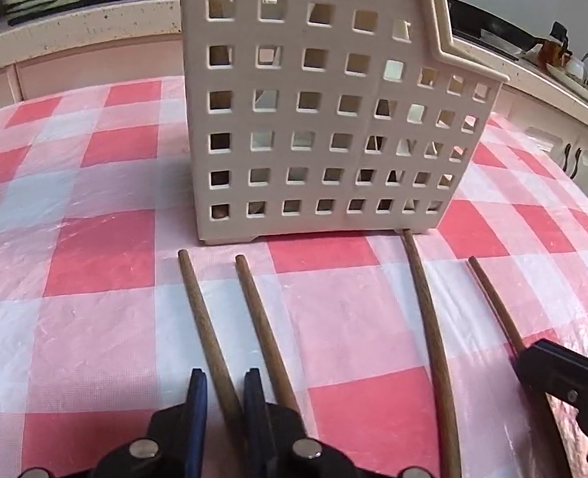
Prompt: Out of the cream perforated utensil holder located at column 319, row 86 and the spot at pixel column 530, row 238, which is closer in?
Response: the cream perforated utensil holder located at column 319, row 86

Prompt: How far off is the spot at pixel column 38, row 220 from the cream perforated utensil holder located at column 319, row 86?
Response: 171 mm

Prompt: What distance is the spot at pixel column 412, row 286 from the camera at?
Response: 177 mm

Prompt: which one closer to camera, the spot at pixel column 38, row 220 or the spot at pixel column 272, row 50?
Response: the spot at pixel column 272, row 50

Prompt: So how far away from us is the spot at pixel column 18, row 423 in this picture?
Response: 92 mm

